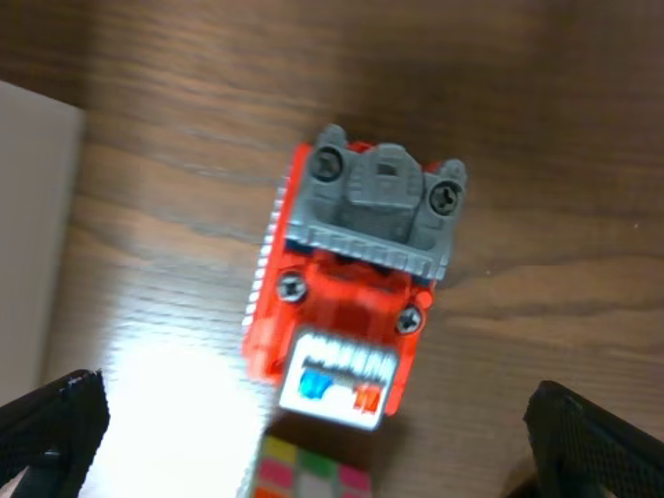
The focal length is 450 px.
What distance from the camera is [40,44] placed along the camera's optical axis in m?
0.19

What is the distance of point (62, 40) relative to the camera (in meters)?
0.19

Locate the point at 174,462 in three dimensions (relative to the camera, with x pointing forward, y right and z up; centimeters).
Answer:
(21.6, -7.7, -10.5)

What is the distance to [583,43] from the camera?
197 millimetres

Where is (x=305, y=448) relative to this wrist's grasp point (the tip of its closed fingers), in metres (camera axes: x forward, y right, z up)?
(0.122, -0.009, -0.062)

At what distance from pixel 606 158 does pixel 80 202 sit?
238 millimetres

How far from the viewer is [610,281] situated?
211 mm

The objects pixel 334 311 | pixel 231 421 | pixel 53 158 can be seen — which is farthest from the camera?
pixel 231 421

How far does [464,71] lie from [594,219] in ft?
0.29

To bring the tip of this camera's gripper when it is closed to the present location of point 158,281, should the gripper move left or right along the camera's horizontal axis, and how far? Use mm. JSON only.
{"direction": "left", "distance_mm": 76}

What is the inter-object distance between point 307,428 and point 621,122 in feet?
0.66

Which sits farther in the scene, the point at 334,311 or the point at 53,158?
the point at 53,158

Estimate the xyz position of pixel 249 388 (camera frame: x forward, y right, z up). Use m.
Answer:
(0.213, -0.039, -0.066)

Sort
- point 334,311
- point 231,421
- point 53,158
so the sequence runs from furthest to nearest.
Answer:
point 231,421 > point 53,158 > point 334,311

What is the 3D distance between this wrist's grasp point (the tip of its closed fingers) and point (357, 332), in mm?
53

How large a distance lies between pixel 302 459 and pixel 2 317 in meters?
0.14

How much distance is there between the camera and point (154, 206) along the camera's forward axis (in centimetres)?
20.1

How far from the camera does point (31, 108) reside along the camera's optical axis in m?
0.18

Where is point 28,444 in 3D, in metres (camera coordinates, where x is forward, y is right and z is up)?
(0.071, -0.050, -0.032)

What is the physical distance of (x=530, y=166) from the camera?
203 millimetres

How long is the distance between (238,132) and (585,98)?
15.3 cm

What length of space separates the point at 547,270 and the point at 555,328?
0.03m

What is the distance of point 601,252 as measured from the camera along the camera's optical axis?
20.9 cm

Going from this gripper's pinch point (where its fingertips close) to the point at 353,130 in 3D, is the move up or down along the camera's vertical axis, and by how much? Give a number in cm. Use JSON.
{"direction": "up", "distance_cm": 8.7}

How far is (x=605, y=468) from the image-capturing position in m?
0.07
